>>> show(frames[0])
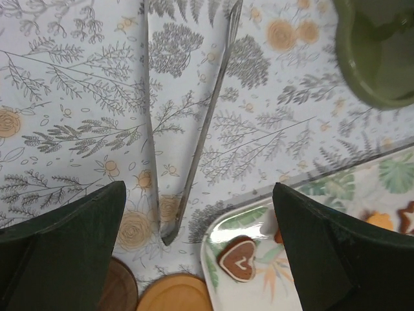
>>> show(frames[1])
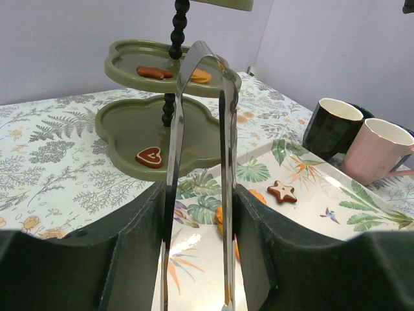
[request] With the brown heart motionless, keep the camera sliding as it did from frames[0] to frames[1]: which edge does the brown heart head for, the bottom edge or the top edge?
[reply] The top edge.
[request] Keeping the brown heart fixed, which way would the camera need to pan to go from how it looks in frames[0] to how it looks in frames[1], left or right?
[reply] Right.
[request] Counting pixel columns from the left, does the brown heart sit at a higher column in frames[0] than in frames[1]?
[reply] Yes.
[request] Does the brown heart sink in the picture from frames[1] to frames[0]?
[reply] Yes.
